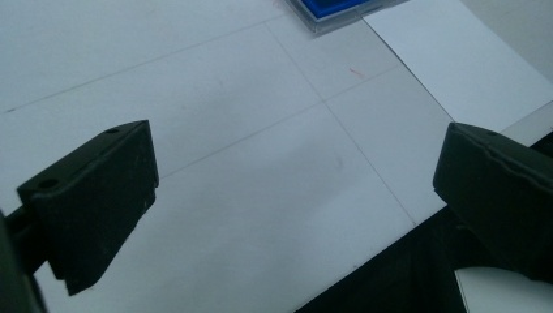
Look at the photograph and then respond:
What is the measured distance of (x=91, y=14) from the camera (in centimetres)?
22.9

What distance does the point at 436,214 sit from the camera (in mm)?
185

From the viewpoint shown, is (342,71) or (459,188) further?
(342,71)

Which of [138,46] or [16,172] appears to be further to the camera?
[138,46]

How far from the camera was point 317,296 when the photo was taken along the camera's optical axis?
15.9cm

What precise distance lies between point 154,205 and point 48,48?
153 millimetres

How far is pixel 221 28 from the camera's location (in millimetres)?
235

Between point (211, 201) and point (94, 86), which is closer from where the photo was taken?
point (211, 201)

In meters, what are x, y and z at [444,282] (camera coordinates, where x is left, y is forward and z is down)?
(-0.099, 0.166, 0.074)

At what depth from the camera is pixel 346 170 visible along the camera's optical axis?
0.629 ft

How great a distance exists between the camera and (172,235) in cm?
16.5

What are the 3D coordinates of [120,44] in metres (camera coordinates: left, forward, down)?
(0.121, 0.219, -0.087)

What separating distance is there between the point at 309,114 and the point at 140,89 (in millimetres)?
124

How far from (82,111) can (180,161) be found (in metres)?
0.078

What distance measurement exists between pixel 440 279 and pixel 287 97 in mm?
154

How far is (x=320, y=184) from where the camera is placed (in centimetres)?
18.6

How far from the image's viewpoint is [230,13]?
0.797ft
